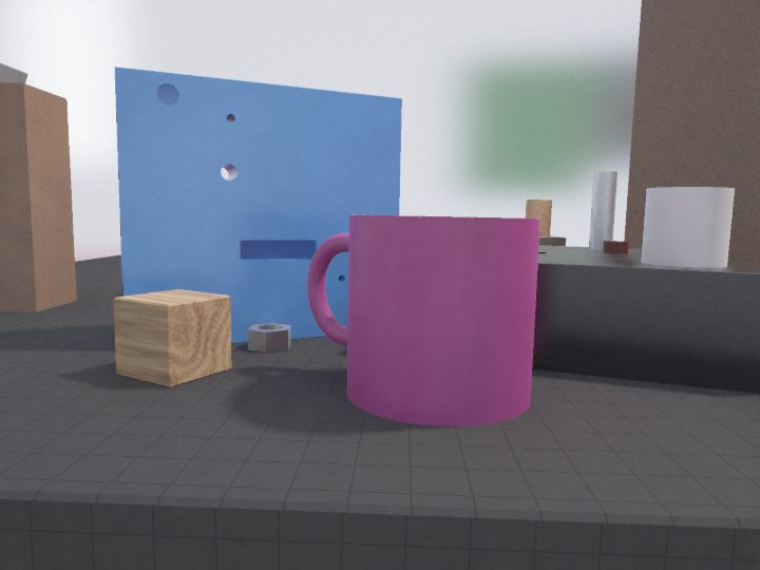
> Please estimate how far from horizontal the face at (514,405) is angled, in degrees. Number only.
90
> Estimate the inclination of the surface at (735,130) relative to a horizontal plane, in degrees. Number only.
90
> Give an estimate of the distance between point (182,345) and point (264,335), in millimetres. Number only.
74
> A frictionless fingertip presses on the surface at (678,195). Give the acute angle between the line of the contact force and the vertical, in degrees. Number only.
90
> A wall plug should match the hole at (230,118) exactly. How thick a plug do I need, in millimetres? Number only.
5
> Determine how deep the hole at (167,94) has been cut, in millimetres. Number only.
3
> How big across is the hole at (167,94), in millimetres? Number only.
13
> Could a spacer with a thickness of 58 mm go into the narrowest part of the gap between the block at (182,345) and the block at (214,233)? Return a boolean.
False
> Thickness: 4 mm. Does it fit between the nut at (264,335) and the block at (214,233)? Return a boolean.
True
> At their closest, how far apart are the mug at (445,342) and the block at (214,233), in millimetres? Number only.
73
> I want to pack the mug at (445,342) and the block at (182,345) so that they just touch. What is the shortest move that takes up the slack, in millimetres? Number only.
42
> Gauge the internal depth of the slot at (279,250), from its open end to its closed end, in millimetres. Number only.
13
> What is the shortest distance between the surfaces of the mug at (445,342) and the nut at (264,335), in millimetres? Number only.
48
